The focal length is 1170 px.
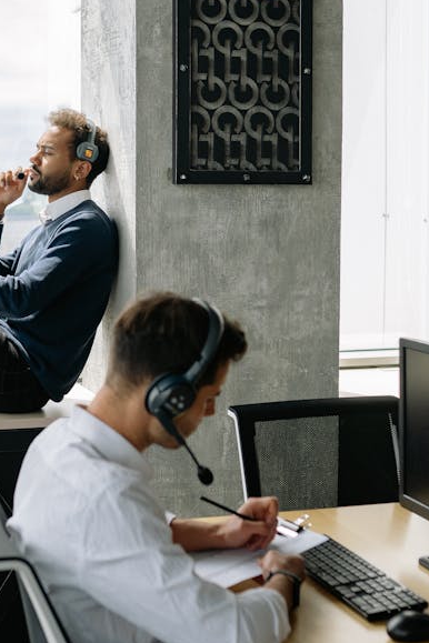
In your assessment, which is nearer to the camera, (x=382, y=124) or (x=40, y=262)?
(x=40, y=262)

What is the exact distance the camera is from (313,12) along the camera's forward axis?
3275 millimetres

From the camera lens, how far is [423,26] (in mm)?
4166

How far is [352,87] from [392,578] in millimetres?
2460

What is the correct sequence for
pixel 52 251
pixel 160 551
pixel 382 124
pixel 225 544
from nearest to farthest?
pixel 160 551 → pixel 225 544 → pixel 52 251 → pixel 382 124

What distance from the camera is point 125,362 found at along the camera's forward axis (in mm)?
1801

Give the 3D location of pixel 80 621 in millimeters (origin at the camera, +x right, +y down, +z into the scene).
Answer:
(-195, 435, 1696)

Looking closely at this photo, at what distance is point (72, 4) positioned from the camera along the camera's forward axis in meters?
3.75

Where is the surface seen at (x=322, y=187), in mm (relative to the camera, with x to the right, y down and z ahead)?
(307, -382, 3333)

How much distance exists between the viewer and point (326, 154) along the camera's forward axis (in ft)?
10.9

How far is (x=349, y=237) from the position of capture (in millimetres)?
4159

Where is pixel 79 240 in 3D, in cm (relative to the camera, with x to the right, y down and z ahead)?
(-37, -23, 322)

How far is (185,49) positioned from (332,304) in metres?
0.84

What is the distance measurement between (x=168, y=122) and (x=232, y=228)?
342 mm

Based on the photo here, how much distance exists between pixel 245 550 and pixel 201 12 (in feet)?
5.34

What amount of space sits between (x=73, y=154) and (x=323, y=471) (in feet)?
4.32

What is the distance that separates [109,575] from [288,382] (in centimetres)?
176

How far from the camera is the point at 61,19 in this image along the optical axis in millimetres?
3743

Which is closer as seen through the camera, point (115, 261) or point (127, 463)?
point (127, 463)

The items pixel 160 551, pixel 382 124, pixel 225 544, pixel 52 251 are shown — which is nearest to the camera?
pixel 160 551

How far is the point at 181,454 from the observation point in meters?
3.23

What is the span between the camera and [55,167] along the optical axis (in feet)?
11.1
